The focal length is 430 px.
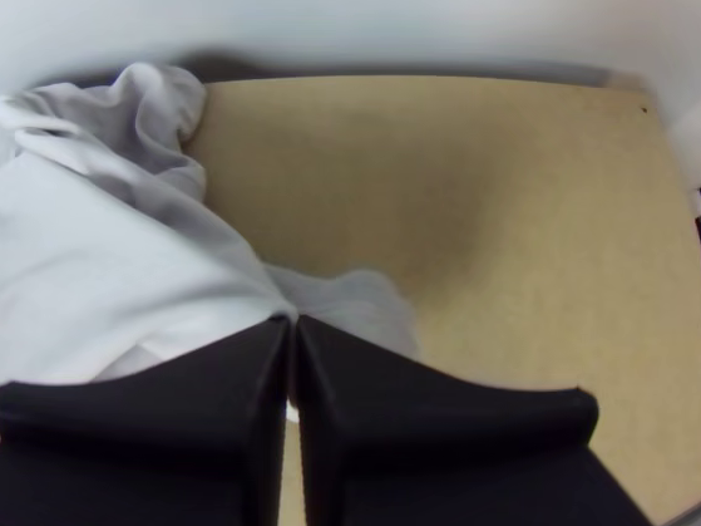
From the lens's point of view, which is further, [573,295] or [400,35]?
[400,35]

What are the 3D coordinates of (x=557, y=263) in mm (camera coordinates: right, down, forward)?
(147, 3, 282)

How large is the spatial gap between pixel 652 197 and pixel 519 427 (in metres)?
0.37

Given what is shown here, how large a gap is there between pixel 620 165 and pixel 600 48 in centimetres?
13.6

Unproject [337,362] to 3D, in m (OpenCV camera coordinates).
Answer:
(-0.002, 0.016, 0.068)

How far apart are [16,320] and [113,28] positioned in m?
0.22

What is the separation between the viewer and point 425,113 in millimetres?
297

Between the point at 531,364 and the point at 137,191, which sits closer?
the point at 137,191

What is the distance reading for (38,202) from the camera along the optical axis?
23.0 centimetres

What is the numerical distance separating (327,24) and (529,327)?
10.28 inches

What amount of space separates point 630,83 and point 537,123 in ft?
0.79

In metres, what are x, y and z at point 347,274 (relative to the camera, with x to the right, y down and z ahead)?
(-0.001, 0.007, 0.262)

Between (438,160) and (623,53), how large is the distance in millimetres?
285

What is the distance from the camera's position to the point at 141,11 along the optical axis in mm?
238

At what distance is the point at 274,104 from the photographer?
0.28 m

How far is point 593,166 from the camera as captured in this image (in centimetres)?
30.7

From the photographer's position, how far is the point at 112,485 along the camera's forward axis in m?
0.03

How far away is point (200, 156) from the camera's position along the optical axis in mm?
268

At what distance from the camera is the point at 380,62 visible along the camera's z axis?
0.34 m

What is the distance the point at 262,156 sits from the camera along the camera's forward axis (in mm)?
274

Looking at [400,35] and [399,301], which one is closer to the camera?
[399,301]
